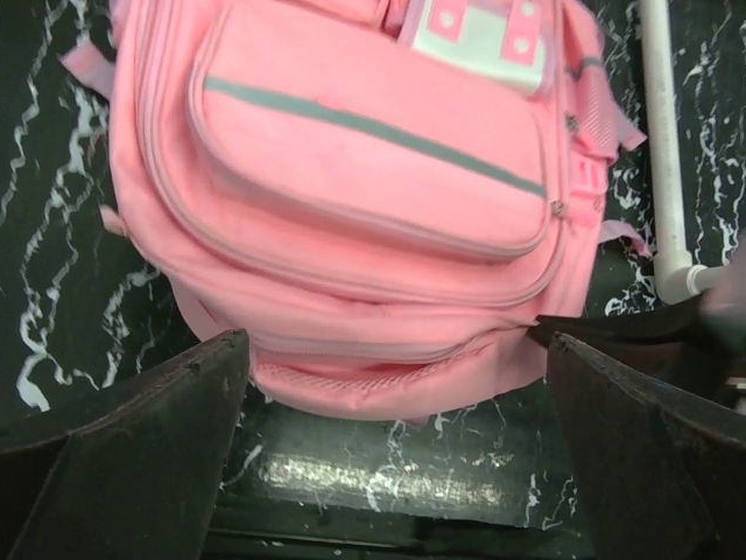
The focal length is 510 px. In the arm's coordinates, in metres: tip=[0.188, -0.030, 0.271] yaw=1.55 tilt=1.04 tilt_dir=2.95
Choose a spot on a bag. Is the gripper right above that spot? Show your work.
Bag: pixel (396, 244)
Where the gripper would land: (335, 349)
Gap right in the picture: about 0.030 m
Gap up in the picture: about 0.056 m
Picture right, in the arm's axes = (cos(yaw), sin(yaw)) = (cos(1.55), sin(1.55)) = (0.021, 1.000)
Picture up, in the arm's axes = (-sin(yaw), cos(yaw)) = (-1.000, 0.021)
Move = gap right * picture right + gap up * picture up = 0.030 * (0.021, 1.000) + 0.056 * (-1.000, 0.021) = (-0.055, 0.031) m
Goal = tip + move = (0.188, -0.030) + (-0.055, 0.031) = (0.133, 0.001) m
Distance to move = sqrt((-0.055)^2 + 0.031^2) = 0.063 m
Lined up (within 0.02 m)? 0.063 >= 0.02, so no
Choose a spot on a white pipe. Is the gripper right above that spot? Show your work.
White pipe: pixel (675, 268)
Where the gripper would land: (335, 349)
Gap right in the picture: about 0.333 m
Gap up in the picture: about 0.080 m
Picture right, in the arm's axes = (cos(yaw), sin(yaw)) = (cos(1.55), sin(1.55)) = (0.021, 1.000)
Picture up, in the arm's axes = (-sin(yaw), cos(yaw)) = (-1.000, 0.021)
Move = gap right * picture right + gap up * picture up = 0.333 * (0.021, 1.000) + 0.080 * (-1.000, 0.021) = (-0.073, 0.335) m
Goal = tip + move = (0.188, -0.030) + (-0.073, 0.335) = (0.115, 0.305) m
Distance to move = sqrt((-0.073)^2 + 0.335^2) = 0.343 m
Lined up (within 0.02 m)? 0.343 >= 0.02, so no
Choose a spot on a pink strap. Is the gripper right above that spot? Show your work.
Pink strap: pixel (84, 61)
Where the gripper would land: (335, 349)
Gap right in the picture: about -0.174 m
Gap up in the picture: about 0.218 m
Picture right, in the arm's axes = (cos(yaw), sin(yaw)) = (cos(1.55), sin(1.55)) = (0.021, 1.000)
Picture up, in the arm's axes = (-sin(yaw), cos(yaw)) = (-1.000, 0.021)
Move = gap right * picture right + gap up * picture up = -0.174 * (0.021, 1.000) + 0.218 * (-1.000, 0.021) = (-0.222, -0.169) m
Goal = tip + move = (0.188, -0.030) + (-0.222, -0.169) = (-0.034, -0.199) m
Distance to move = sqrt((-0.222)^2 + (-0.169)^2) = 0.279 m
Lined up (within 0.02 m)? 0.279 >= 0.02, so no
